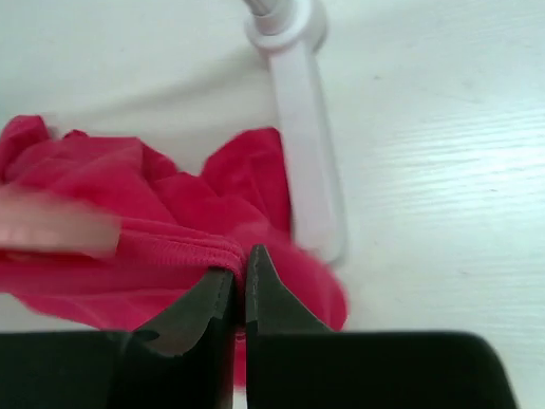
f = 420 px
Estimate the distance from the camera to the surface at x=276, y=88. In camera coordinates, the surface at x=276, y=88 has a depth of 12.3 in.
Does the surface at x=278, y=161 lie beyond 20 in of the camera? No.
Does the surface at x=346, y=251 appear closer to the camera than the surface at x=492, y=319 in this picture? No.
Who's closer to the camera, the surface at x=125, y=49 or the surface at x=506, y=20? Comparing the surface at x=125, y=49 with the surface at x=506, y=20, the nearer to the camera is the surface at x=506, y=20.
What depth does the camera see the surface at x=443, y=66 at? From the lens, the surface at x=443, y=66 is about 11.2 in away.
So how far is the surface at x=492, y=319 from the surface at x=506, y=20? From the surface at x=492, y=319 to the surface at x=506, y=20 it is 7.6 in.
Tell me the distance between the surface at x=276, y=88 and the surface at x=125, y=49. Straight-line distance, the surface at x=276, y=88 to the surface at x=125, y=49: 7.3 in.
